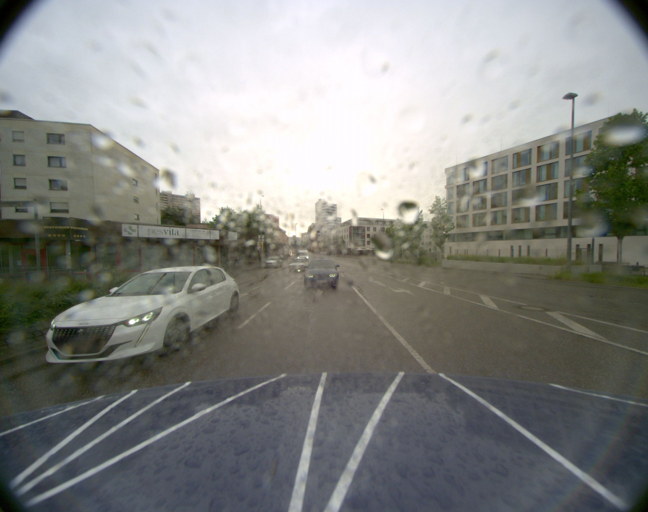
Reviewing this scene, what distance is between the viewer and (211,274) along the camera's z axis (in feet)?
18.8

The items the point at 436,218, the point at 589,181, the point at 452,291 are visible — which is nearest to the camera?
the point at 452,291

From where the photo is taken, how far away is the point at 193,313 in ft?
14.8

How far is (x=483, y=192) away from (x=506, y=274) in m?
37.4

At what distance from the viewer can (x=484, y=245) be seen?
45154 millimetres

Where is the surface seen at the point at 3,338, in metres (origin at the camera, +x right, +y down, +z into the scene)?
(-5.94, 1.47, 4.19)

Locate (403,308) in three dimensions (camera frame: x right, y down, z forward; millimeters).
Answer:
(2435, 1543, 7108)

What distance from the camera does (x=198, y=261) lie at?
817 inches

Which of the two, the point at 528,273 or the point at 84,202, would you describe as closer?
the point at 528,273

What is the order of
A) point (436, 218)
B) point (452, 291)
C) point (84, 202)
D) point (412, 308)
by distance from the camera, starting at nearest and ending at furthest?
point (412, 308), point (452, 291), point (436, 218), point (84, 202)

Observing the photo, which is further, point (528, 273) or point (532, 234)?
point (532, 234)

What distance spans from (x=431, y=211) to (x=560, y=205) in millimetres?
28618

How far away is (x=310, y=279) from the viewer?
429 inches

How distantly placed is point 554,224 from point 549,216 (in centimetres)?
164

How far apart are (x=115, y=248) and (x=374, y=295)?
17496 mm

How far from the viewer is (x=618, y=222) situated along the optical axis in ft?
34.5

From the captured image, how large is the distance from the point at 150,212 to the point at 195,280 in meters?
45.4

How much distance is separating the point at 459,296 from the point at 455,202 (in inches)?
1928

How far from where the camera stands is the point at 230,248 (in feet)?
105

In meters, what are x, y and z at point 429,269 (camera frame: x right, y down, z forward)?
(9.71, 1.05, 21.22)

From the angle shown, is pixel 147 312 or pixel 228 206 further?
pixel 228 206

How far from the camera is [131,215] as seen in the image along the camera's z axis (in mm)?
34817

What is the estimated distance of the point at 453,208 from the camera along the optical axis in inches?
1980
